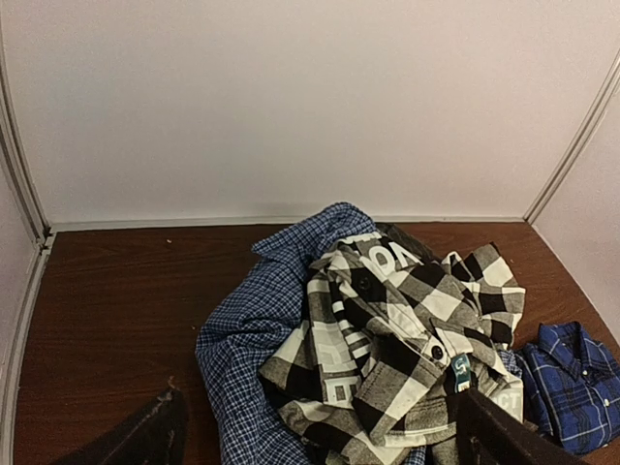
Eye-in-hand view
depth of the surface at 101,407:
27.2 cm
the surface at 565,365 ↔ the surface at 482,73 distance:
51.9 cm
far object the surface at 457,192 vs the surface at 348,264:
the surface at 457,192
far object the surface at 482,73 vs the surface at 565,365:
the surface at 482,73
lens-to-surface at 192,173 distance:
47.4 cm
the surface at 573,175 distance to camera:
69.9 cm
